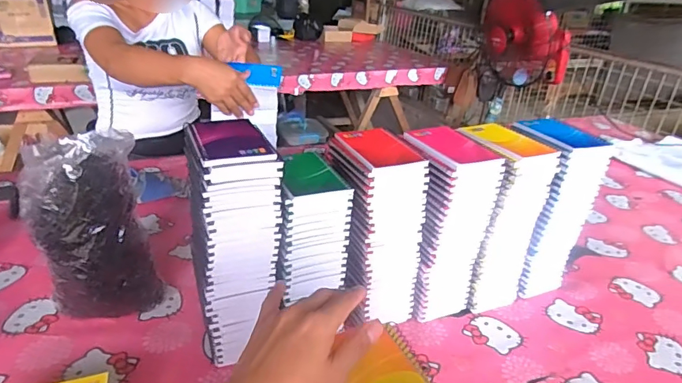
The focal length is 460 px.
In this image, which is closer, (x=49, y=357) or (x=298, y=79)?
(x=49, y=357)

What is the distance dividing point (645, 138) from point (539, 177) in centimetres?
130.1

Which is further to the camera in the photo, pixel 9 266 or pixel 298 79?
pixel 298 79

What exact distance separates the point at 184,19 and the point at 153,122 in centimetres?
30.5

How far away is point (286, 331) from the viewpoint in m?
0.36

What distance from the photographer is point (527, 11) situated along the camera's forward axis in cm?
196.4

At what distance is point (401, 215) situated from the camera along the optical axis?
0.64m

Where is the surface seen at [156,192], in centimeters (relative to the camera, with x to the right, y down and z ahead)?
(-41.9, 0.3, 105.4)

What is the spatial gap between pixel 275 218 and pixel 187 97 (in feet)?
2.81

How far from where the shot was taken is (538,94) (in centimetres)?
246.5

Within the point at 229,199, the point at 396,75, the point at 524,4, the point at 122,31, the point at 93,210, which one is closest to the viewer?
the point at 229,199

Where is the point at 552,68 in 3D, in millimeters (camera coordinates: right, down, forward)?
(1006, -586, 2210)

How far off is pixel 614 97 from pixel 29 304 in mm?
2161

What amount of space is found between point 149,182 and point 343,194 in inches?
25.54

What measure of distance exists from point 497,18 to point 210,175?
189.1cm

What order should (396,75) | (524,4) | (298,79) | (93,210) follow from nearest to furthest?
1. (93,210)
2. (524,4)
3. (298,79)
4. (396,75)

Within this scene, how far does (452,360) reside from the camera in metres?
0.68

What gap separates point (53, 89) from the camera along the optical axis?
1.99m

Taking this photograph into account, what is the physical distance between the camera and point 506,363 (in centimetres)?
67.9

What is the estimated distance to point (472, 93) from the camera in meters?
2.68

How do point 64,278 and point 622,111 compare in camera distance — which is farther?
point 622,111

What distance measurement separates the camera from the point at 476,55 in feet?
8.73

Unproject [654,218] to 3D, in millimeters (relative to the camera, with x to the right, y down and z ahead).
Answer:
(759, 66, 1125)
